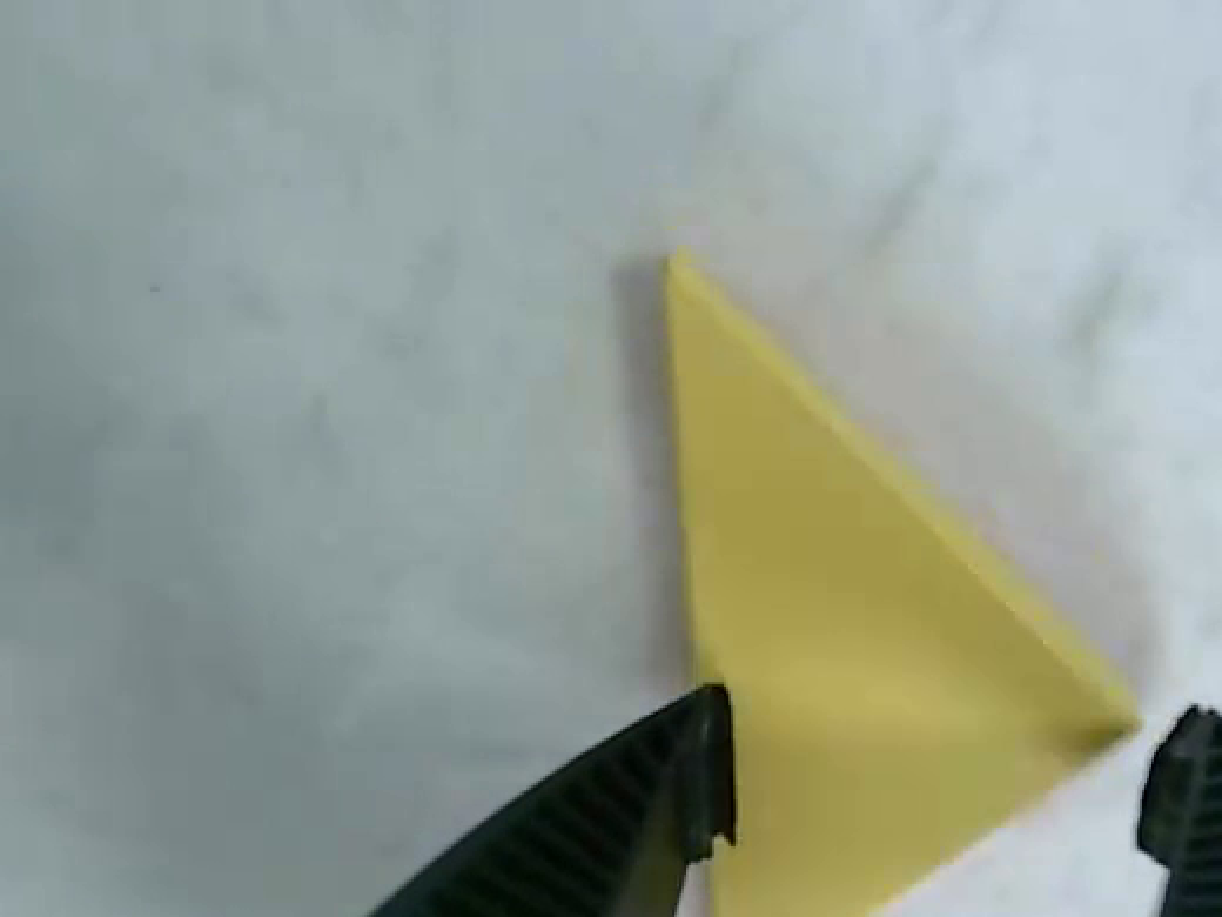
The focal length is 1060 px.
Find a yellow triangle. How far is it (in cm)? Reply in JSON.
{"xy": [917, 699], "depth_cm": 13.0}
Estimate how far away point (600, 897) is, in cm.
9.5
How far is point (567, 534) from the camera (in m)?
0.144
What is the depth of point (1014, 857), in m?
0.157
